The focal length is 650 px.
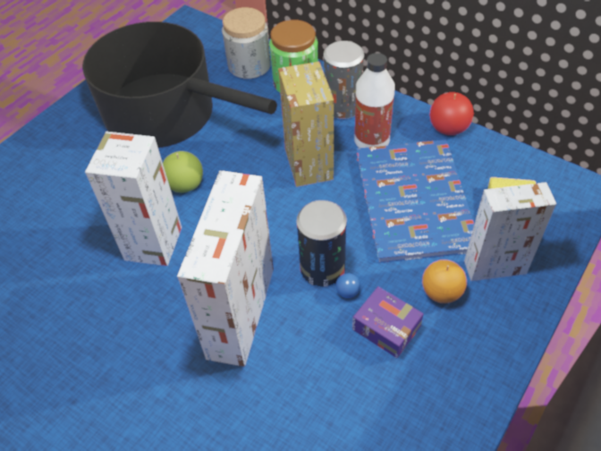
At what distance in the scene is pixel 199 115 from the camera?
1.123 meters

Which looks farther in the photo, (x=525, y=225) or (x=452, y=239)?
(x=452, y=239)

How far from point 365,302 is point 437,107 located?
0.387 m

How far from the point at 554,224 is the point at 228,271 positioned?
545mm

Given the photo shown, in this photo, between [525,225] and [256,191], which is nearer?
[256,191]

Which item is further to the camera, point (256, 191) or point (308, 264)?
point (308, 264)

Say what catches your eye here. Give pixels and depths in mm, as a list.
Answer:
- pot [152, 72]: 1227 mm
- box [387, 321]: 857 mm
- jar [246, 43]: 1154 mm

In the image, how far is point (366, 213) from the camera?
101.6cm

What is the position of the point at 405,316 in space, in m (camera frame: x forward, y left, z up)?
(0.861, -0.140, -0.121)

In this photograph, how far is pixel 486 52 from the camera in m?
1.353

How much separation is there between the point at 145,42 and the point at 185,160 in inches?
11.59

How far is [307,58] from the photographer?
1.122m

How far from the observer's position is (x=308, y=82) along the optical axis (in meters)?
0.949

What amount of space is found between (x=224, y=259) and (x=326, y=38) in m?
1.017

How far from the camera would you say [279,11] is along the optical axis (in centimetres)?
163.1

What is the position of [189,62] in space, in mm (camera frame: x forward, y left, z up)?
(1192, 202, 296)

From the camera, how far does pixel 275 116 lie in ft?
3.799

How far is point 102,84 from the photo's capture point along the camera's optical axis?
3.809 ft
